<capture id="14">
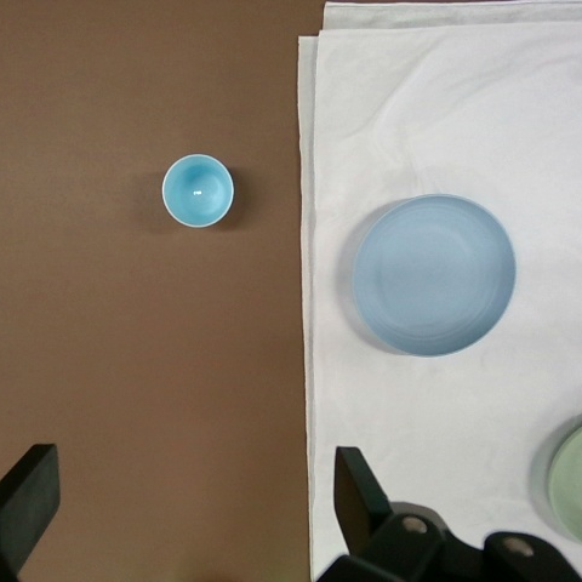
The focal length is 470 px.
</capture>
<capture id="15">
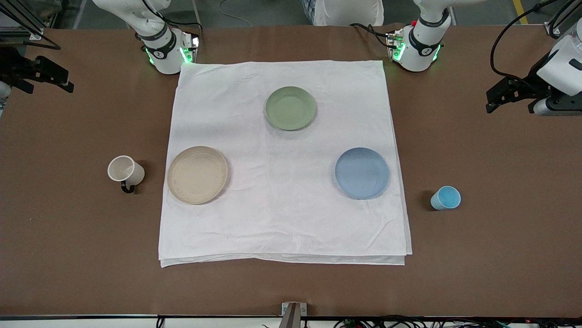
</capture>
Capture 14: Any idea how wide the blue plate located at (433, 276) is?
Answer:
0.203 m
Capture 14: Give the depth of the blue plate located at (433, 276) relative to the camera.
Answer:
0.581 m
